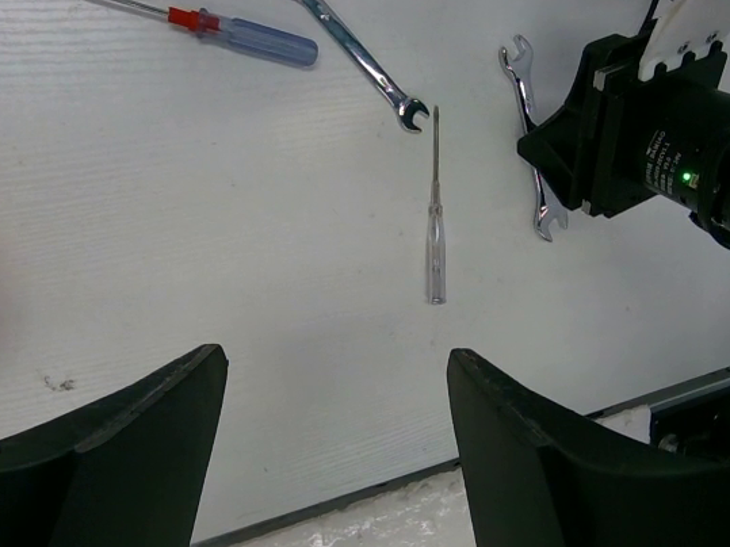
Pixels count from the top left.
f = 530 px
Query: How far into the scene is pixel (x=7, y=462), counting from the camera? No need to be exact.
Result: 7 cm
Query: Say how far pixel (x=237, y=438) is from pixel (x=710, y=385). No need to be exact.
Result: 46 cm
Query: the depth at pixel (x=476, y=220)? No need to be exact.
Result: 39 cm
Query: Let me check the distance from pixel (x=183, y=423) to pixel (x=360, y=57). No need to be exact.
Result: 28 cm
